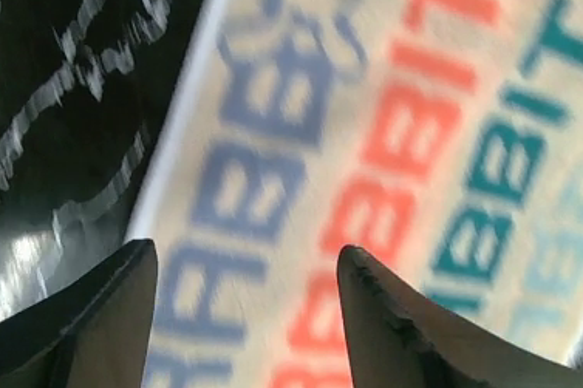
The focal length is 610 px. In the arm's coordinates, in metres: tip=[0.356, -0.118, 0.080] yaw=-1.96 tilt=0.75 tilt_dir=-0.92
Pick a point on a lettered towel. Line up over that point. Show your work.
Lettered towel: pixel (426, 81)
Spot straight below the gripper: (163, 197)
Offset right in the picture ≈ 0.110 m
Offset up in the picture ≈ 0.038 m
Picture right, in the arm's axes = (cos(yaw), sin(yaw)) = (cos(-1.96), sin(-1.96)) = (-0.379, -0.925)
Picture up, in the arm's axes = (-sin(yaw), cos(yaw)) = (0.925, -0.379)
Move = offset right · picture right + offset up · picture up = 0.110 · (-0.379, -0.925) + 0.038 · (0.925, -0.379) = (-0.007, -0.116) m
Target = tip + move = (0.356, -0.118) + (-0.007, -0.116) = (0.349, -0.234) m
Distance to move = √((-0.007)² + (-0.116)²) = 0.116 m
Lined up already (within 0.02 m)? 0.116 ≥ 0.02, so no
